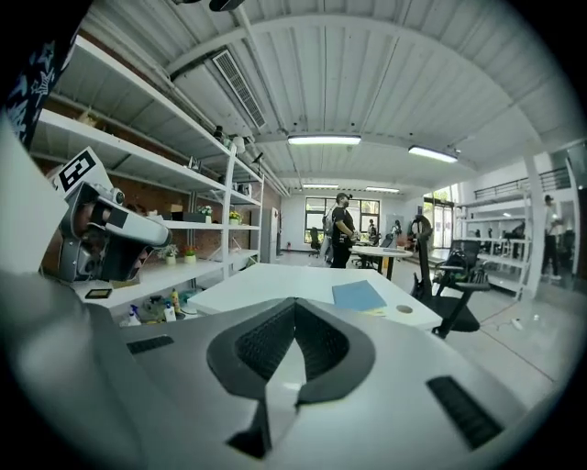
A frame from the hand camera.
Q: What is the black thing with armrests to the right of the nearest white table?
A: It is an office chair.
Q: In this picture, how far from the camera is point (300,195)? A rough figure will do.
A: It's 556 cm away.
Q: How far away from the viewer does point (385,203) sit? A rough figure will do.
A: About 502 cm from the camera.
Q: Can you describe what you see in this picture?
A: A fisheye view past a gripper shows a bright room with a white table, shelves along the walls, black chairs and people in the background.
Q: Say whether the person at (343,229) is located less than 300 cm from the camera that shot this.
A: Yes
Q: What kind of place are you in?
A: I am in an indoor workspace that looks like a lab or workshop.
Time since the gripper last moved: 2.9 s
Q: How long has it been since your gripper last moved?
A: It has been 2.9 seconds since my gripper last moved.
